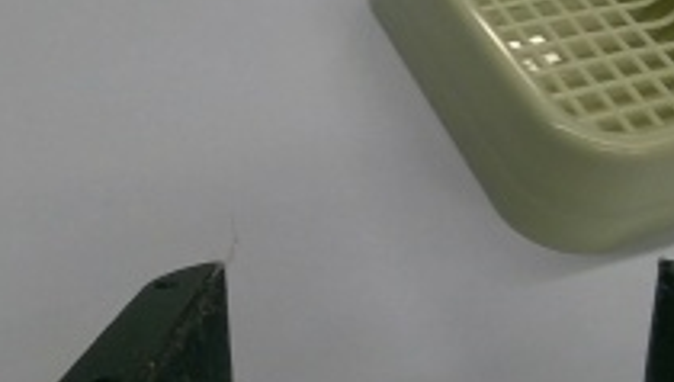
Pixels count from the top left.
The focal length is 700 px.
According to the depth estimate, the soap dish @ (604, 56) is 190 mm from the camera.
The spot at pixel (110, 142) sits 183 mm from the camera.
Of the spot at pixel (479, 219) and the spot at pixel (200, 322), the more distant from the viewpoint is the spot at pixel (479, 219).
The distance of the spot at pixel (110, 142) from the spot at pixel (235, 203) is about 38 mm.
